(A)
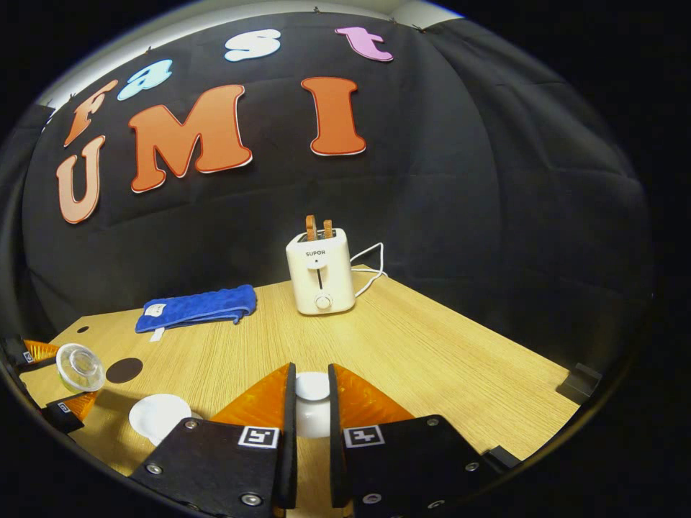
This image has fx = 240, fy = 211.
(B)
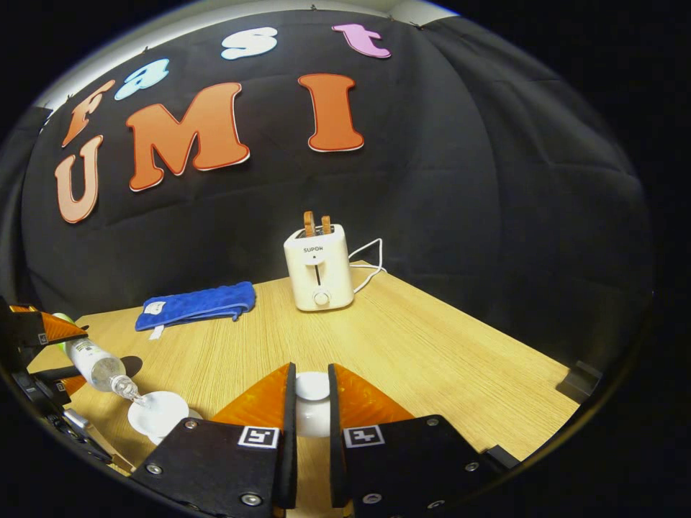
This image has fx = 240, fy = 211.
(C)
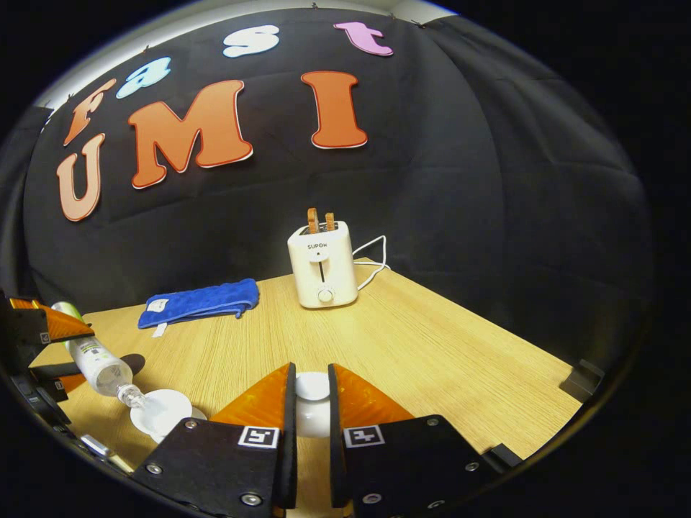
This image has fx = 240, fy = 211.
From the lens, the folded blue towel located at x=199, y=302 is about 48.0 cm away.
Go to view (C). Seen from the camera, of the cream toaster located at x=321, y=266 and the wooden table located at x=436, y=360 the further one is the cream toaster.
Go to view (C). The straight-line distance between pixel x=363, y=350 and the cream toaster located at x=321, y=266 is 19.6 cm.
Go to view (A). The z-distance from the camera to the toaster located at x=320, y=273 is 43.6 cm.
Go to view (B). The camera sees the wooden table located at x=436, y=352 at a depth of 27.8 cm.
